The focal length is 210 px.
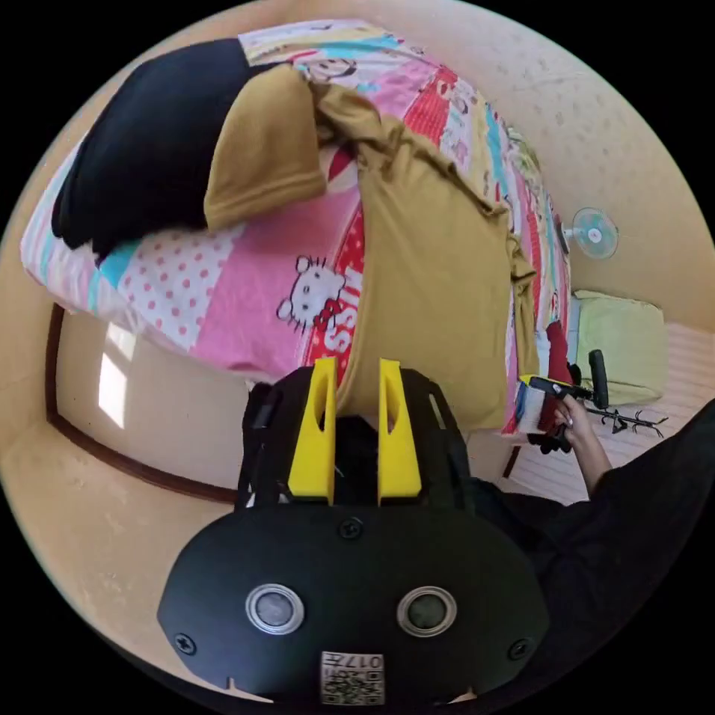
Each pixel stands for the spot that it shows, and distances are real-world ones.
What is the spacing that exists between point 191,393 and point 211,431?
0.177 meters

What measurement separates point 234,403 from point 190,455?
0.325 metres

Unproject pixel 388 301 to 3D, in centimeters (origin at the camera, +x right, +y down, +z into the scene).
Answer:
(3.9, -7.0, 25.9)

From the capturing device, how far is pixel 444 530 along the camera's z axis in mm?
43

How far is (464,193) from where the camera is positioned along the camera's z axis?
0.333 meters

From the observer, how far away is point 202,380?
0.677 m

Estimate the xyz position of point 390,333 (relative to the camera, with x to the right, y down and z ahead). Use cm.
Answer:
(4.2, -3.0, 26.4)

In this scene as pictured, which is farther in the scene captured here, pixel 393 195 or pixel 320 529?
pixel 393 195

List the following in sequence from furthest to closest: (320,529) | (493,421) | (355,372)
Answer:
(493,421)
(355,372)
(320,529)

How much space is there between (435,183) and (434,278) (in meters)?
0.201

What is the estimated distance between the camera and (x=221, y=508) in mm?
686

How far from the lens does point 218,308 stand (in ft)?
0.572

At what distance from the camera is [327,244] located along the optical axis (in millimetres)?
226

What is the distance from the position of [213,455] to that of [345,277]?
0.924m

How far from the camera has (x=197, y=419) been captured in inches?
26.64

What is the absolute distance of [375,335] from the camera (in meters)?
0.252

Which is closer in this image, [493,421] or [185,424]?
[493,421]

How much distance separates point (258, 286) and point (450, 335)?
28.7cm

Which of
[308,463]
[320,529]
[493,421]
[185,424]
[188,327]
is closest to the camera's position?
[320,529]

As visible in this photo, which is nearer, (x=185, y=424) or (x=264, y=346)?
(x=264, y=346)

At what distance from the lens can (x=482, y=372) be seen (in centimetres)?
38.6

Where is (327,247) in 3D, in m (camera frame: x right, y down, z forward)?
(-0.035, -0.128, 0.226)

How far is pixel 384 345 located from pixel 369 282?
0.080 m
